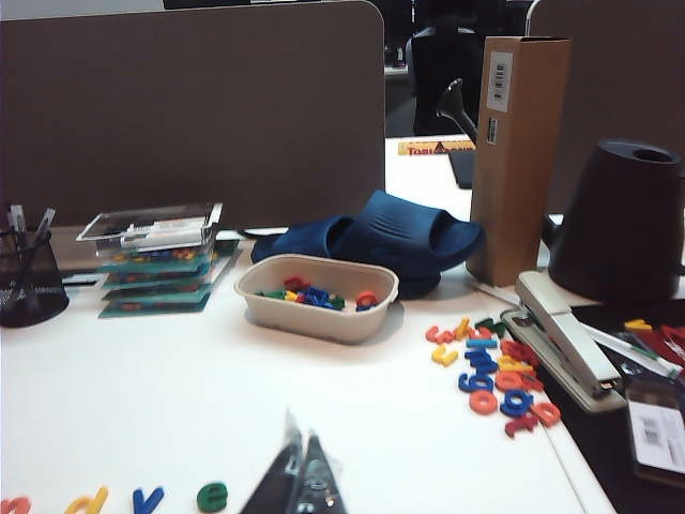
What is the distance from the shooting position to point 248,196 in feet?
2.505

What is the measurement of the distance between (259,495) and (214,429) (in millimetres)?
126

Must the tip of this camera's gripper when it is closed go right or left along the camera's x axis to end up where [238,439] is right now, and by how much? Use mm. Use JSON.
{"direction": "left", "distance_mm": 85}

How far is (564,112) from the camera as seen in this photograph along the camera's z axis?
677mm

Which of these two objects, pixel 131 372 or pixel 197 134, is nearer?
pixel 131 372

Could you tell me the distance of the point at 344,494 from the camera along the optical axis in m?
0.363

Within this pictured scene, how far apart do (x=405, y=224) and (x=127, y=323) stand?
1.176ft

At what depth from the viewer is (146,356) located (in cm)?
53.3

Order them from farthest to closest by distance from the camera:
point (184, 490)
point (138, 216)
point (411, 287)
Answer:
point (138, 216) > point (411, 287) > point (184, 490)

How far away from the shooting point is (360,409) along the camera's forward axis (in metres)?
0.441

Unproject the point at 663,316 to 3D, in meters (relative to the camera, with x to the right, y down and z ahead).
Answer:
(0.352, 0.068, 0.547)

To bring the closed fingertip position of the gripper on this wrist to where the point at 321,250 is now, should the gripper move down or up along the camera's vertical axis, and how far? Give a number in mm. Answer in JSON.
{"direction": "up", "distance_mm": 44}

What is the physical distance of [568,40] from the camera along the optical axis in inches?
20.15

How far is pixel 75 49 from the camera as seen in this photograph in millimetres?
666

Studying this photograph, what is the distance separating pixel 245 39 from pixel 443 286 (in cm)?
42.7

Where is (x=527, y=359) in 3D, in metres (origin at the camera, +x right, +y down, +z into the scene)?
(0.177, 0.103, 0.486)

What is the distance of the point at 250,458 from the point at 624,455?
294 millimetres

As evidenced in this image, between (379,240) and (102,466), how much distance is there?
359 mm

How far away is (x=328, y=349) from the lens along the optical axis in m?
0.526

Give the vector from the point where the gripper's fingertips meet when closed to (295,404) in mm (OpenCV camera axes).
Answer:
(-40, 101, 356)

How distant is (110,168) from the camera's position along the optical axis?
739 mm

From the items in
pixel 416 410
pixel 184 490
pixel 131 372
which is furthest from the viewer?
pixel 131 372

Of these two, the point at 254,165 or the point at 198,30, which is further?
the point at 254,165

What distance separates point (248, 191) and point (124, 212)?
18.1 centimetres

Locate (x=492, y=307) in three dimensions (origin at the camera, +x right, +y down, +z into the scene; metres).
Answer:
(0.173, 0.063, 0.586)

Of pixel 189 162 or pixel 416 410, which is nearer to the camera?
pixel 416 410

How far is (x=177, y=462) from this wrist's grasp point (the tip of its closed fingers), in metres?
0.355
